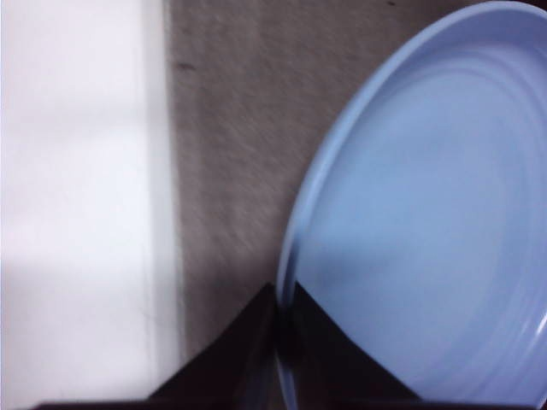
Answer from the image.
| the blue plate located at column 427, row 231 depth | 18 cm |
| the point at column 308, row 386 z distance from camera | 9 cm |
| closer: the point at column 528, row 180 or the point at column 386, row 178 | The point at column 386, row 178 |
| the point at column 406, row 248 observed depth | 18 cm |
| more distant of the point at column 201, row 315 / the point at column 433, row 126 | The point at column 201, row 315 |
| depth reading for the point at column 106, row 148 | 19 cm |
